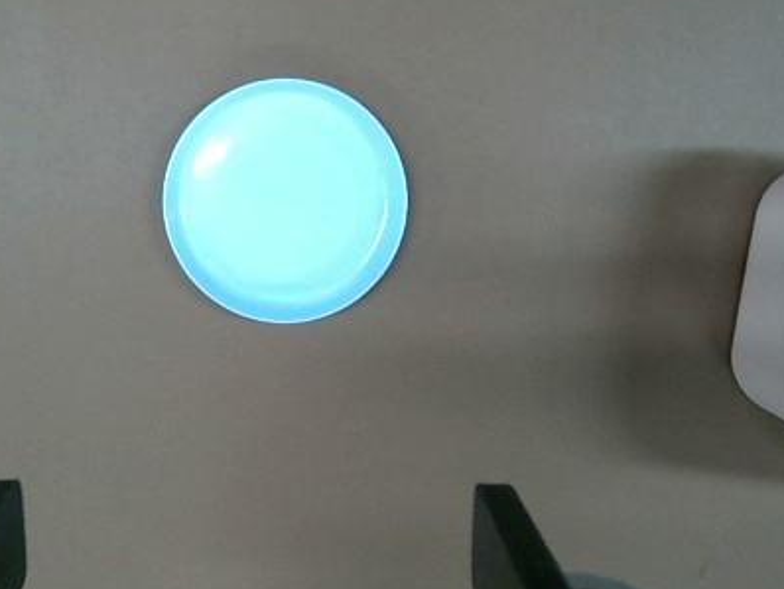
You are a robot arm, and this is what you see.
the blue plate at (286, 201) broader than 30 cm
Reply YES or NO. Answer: NO
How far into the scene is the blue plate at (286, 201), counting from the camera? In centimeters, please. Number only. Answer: 59.5
